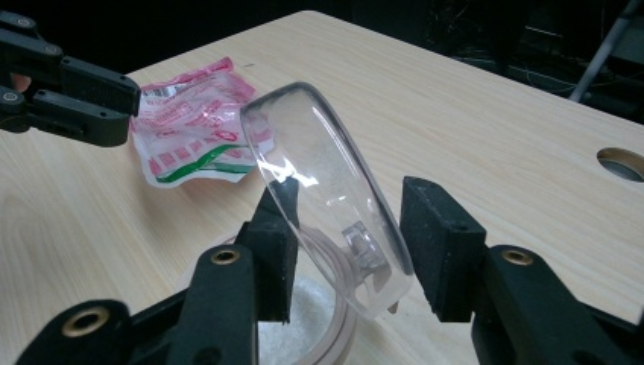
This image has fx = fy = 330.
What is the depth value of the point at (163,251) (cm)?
26.2cm
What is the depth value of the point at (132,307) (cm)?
23.1cm
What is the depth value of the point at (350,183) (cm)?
8.0cm
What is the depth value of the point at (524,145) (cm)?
34.5cm
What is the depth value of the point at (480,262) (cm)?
7.3cm
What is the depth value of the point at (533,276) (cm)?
6.2cm
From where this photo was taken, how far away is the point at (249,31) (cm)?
56.2cm
